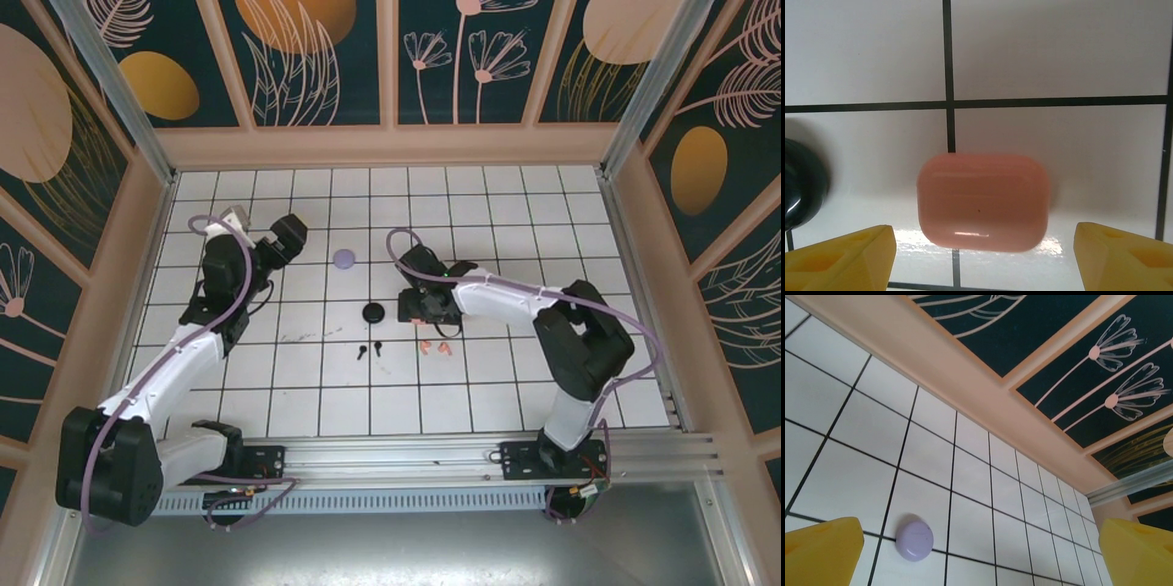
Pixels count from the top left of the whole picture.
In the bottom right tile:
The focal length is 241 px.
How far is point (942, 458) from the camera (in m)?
0.428
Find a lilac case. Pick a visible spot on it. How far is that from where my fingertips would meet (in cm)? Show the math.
Where the fingertips would meet: pixel (981, 529), depth: about 9.4 cm
Lilac case: pixel (914, 540), depth: about 29.3 cm
Forward = object depth - fingertip depth = 29.3 - 9.4 = 19.9 cm
Right of the fingertips: about -7.9 cm
Down from the fingertips: about 8.7 cm
Total distance = sqrt(forward^2 + right^2 + down^2) = sqrt(19.9^2 + (-7.9)^2 + 8.7^2) = 23.1 cm
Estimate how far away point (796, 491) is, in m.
0.249
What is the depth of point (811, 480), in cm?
26.3
